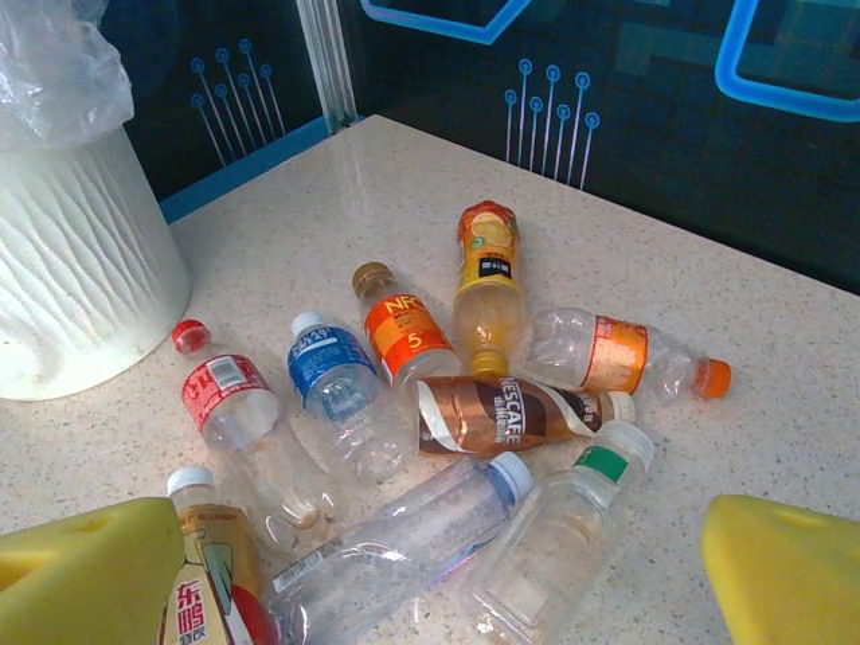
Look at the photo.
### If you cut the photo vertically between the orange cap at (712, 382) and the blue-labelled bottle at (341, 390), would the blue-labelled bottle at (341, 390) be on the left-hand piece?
yes

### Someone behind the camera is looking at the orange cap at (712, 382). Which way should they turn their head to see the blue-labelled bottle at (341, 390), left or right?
left

